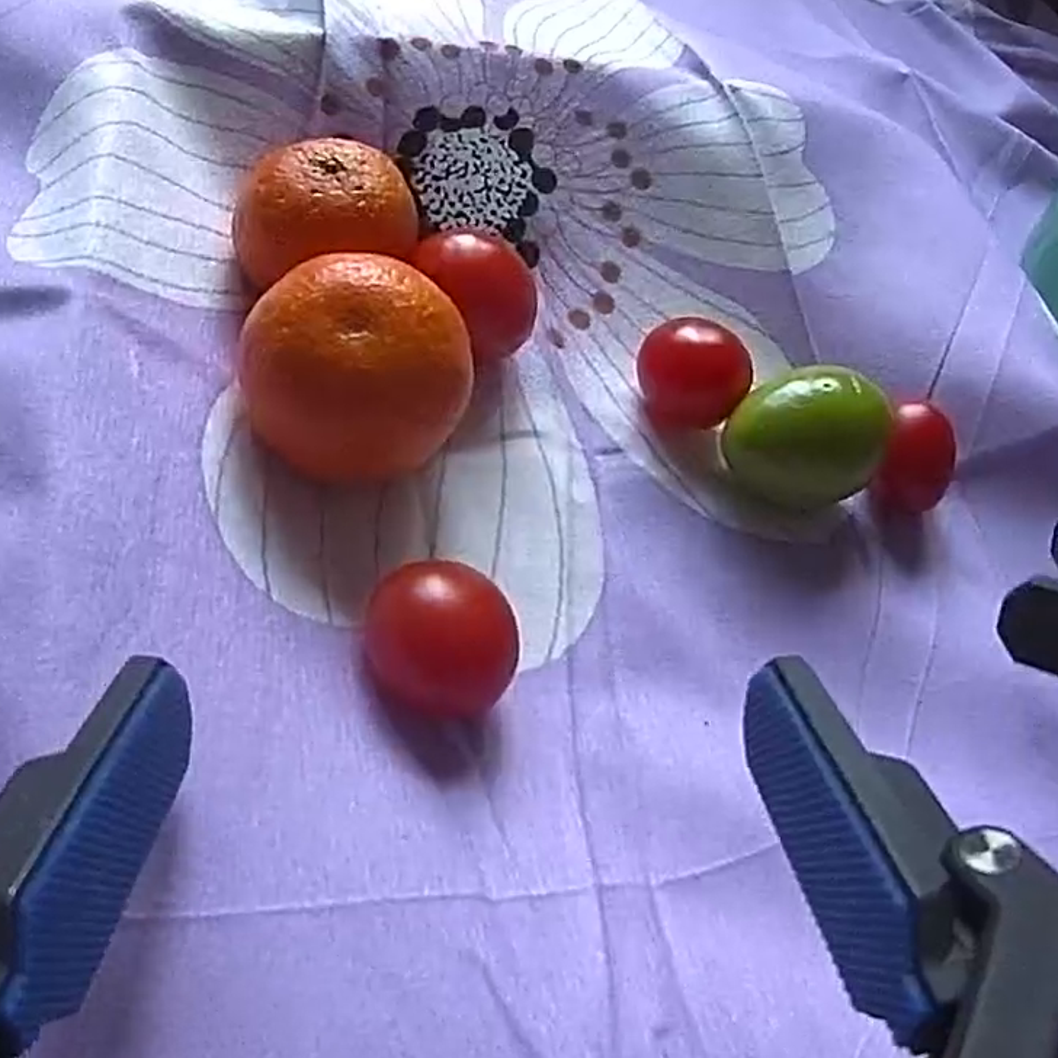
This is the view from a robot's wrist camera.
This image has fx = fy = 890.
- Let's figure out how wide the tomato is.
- ~2.7 cm
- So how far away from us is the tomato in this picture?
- ~14.5 cm
